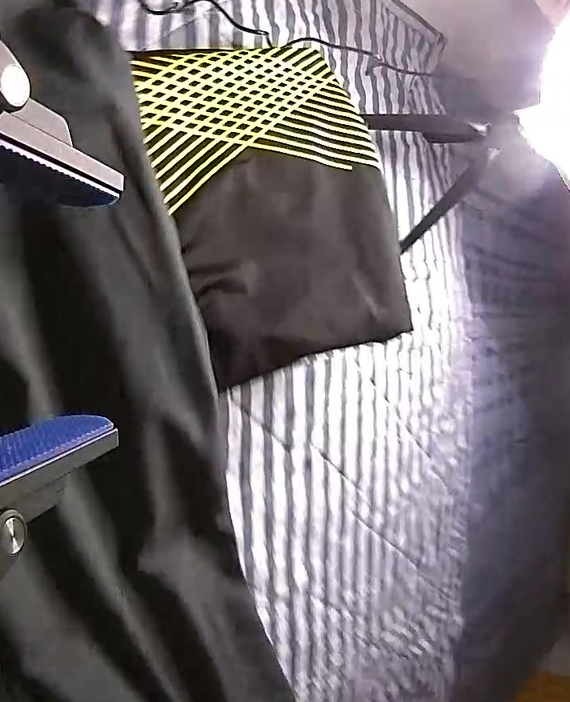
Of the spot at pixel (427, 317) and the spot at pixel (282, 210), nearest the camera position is the spot at pixel (282, 210).
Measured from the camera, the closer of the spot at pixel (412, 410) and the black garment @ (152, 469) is the black garment @ (152, 469).
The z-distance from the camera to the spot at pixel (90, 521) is twenty-nine centimetres.
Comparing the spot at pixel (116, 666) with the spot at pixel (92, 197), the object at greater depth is the spot at pixel (116, 666).
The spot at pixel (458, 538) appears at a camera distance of sixty-four centimetres.
